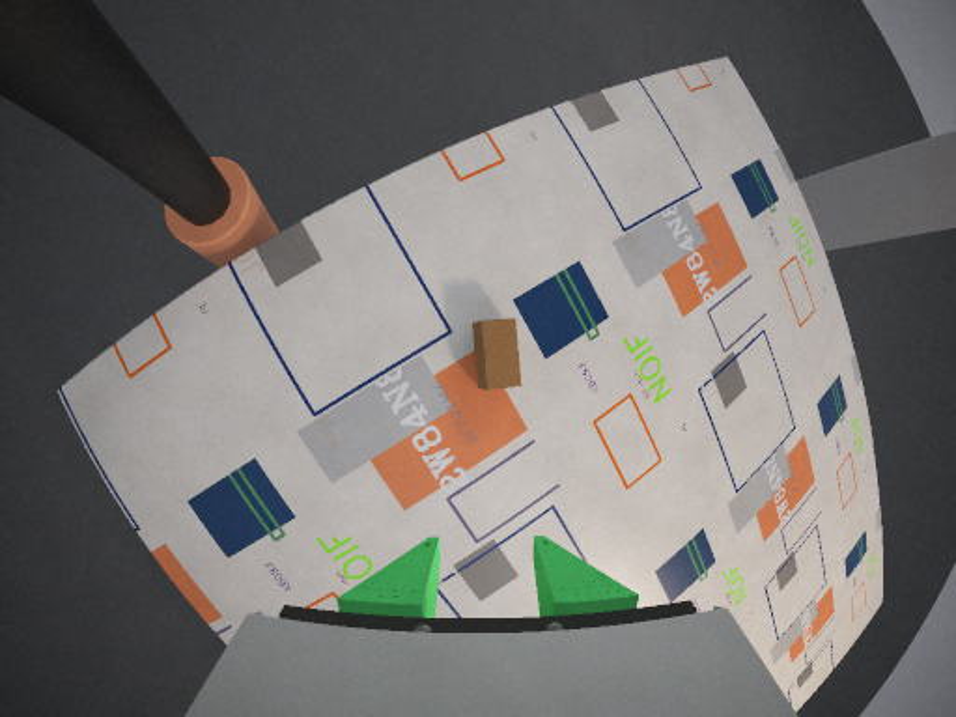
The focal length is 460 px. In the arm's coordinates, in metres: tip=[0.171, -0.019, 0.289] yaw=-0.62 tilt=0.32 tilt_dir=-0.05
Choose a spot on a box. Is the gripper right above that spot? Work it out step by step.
Box: at (497, 353)
Going straight down, the gripper lands at: (404, 429)
Gap right in the image ≈ 0.083 m
Gap up in the image ≈ 0.071 m
Image right, in the arm's axes = (cos(yaw), sin(yaw)) = (cos(-0.62), sin(-0.62)) = (0.814, -0.581)
Image up, in the arm's axes = (-sin(yaw), cos(yaw)) = (0.581, 0.814)
Move = gap right * image right + gap up * image up = 0.083 * (0.814, -0.581) + 0.071 * (0.581, 0.814) = (0.109, 0.010) m
New position = tip + move = (0.171, -0.019) + (0.109, 0.010) = (0.280, -0.009) m
Distance to move = sqrt(0.109^2 + 0.010^2) = 0.109 m
Lined up (within 0.02 m)? 0.109 >= 0.02, so no
